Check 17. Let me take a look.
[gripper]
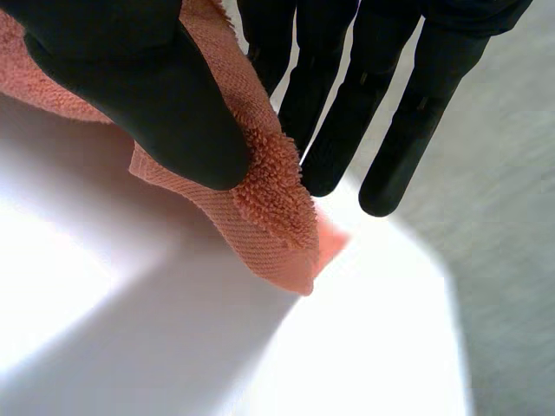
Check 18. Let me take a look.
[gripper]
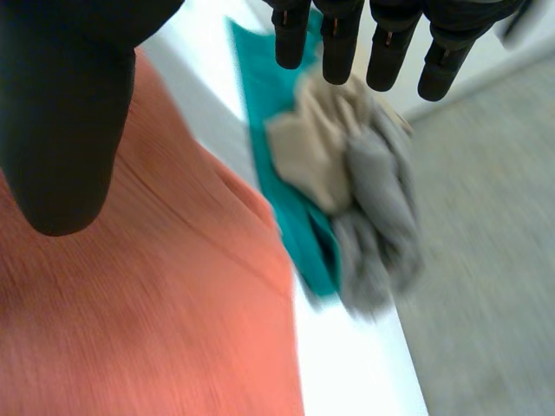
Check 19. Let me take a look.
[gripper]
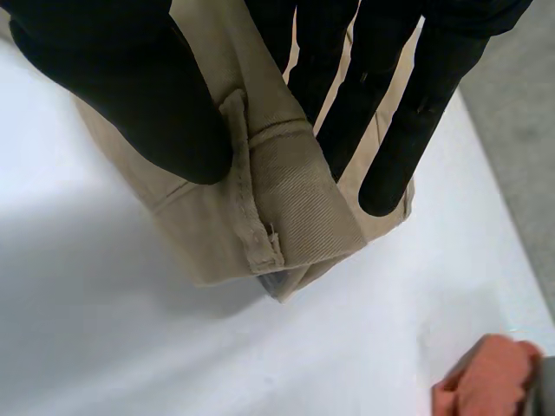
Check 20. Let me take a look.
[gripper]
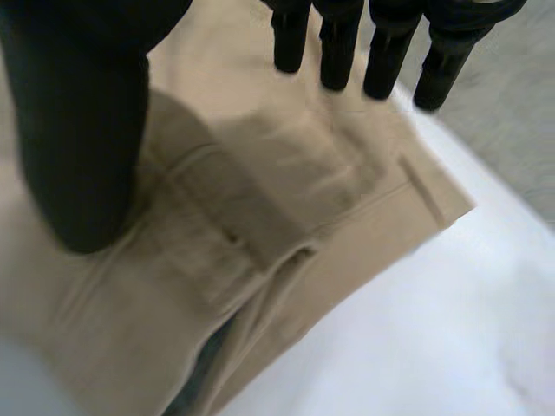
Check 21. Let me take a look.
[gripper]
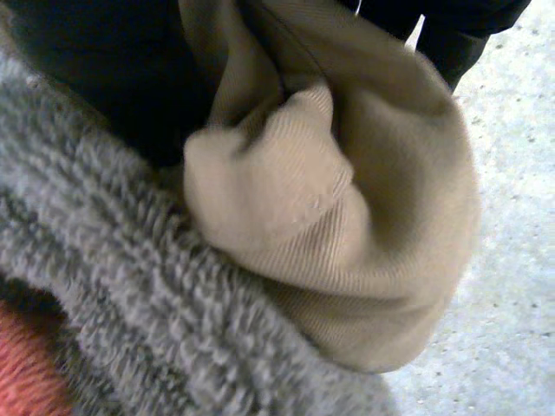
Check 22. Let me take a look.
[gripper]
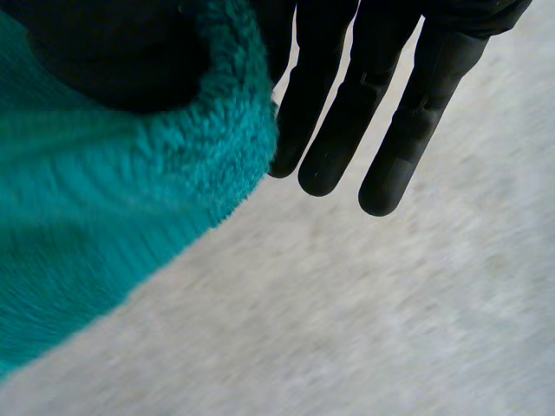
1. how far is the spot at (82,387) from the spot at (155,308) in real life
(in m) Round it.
0.16
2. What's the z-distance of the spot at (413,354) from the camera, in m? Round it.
0.68
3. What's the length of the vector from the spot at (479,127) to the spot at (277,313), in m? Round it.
0.54
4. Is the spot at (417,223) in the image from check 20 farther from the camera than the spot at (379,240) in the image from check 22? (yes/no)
no
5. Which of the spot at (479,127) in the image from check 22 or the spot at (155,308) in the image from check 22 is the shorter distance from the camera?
spot at (155,308) in the image from check 22
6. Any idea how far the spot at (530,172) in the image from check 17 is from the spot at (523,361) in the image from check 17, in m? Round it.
0.35
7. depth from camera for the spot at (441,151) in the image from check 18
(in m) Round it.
0.76
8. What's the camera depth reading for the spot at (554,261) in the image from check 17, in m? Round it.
0.54
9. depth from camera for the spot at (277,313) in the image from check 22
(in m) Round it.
0.60
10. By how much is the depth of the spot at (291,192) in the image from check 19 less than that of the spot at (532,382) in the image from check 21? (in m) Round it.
0.35
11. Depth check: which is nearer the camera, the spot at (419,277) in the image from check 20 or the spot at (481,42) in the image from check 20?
spot at (419,277) in the image from check 20
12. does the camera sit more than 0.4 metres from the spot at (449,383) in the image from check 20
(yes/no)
no
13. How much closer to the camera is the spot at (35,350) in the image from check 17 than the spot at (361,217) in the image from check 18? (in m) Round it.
0.23
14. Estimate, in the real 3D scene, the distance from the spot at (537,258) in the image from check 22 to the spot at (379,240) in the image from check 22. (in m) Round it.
0.41
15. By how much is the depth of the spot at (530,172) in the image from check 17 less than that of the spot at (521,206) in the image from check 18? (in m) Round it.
0.10
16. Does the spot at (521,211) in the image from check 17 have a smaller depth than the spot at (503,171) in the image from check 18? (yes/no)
yes
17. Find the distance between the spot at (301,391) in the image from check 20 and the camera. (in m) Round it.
0.15
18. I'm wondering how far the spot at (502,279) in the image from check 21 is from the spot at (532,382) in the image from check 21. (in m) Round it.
0.14
